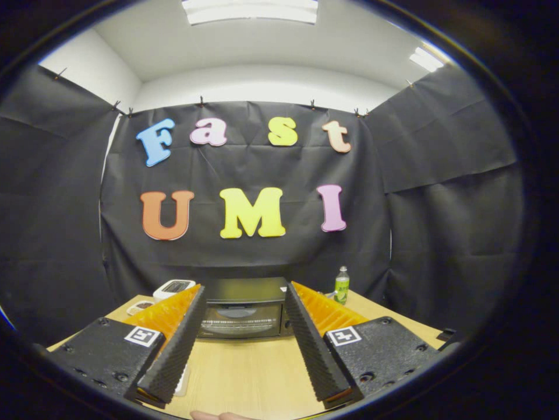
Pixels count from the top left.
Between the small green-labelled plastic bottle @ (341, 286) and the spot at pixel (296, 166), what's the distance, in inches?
roughly 30.7 inches

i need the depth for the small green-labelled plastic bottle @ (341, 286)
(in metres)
roughly 0.680 metres

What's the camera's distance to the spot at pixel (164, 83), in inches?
roughly 40.2 inches

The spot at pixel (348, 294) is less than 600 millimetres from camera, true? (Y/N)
N

